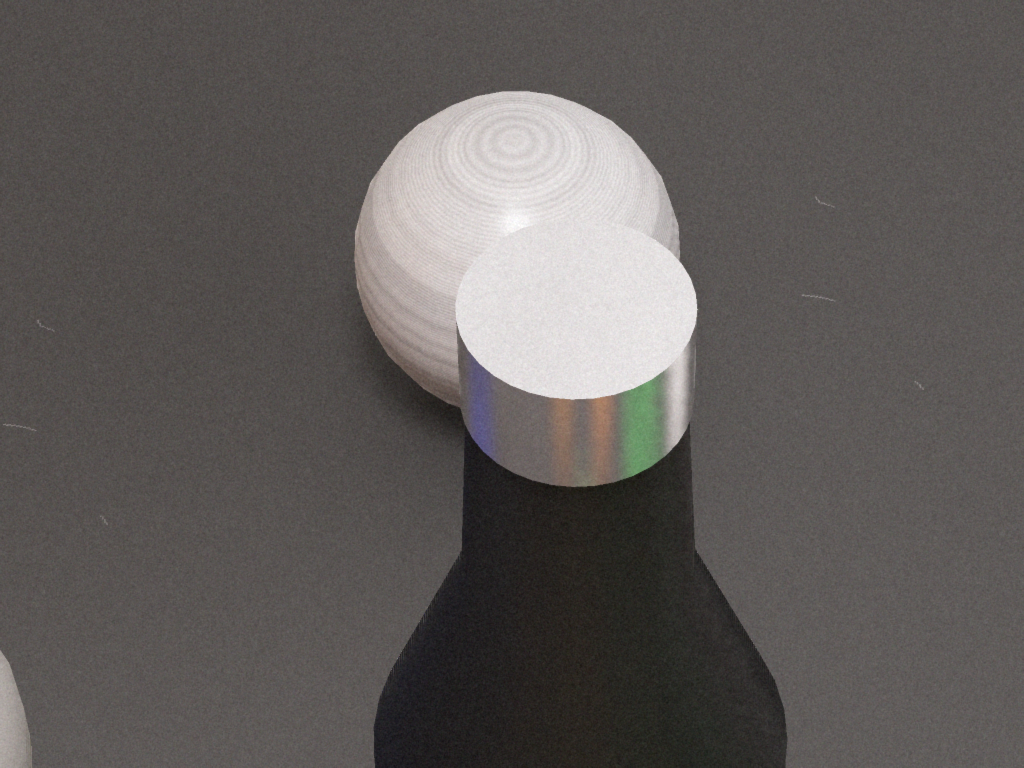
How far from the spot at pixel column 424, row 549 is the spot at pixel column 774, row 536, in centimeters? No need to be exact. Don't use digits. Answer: Seven centimetres.
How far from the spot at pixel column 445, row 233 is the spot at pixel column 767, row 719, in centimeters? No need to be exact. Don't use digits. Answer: Twenty centimetres.
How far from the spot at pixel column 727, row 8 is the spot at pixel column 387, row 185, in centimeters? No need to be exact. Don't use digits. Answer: Fourteen centimetres.
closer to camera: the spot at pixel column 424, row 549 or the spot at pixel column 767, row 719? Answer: The spot at pixel column 767, row 719.
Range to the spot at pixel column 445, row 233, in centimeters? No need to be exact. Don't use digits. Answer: Sixty-six centimetres.
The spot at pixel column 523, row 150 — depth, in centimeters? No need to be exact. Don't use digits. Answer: Sixty-seven centimetres.
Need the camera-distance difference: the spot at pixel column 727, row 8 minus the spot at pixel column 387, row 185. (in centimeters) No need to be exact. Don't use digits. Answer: Eleven centimetres.
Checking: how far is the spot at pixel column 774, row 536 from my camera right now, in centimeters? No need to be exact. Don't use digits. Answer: Sixty-nine centimetres.
